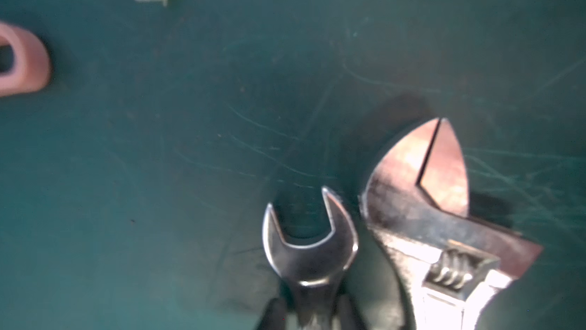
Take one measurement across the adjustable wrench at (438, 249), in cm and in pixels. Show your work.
True size ≈ 5.7 cm
Edge pixels: (376, 165), (482, 308)
Size in the image = √((482 − 376)² + (308 − 165)²) = 178 px
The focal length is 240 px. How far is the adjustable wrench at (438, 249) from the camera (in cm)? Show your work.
Depth = focal length × true size / size in the image = 240 × 5.7 / 178 = 7.7 cm
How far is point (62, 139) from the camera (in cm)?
9.6
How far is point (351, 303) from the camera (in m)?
0.082
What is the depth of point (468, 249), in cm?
7.4
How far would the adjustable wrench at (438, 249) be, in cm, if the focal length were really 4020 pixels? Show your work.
Depth = focal length × true size / size in the image = 4020 × 5.7 / 178 = 128.7 cm
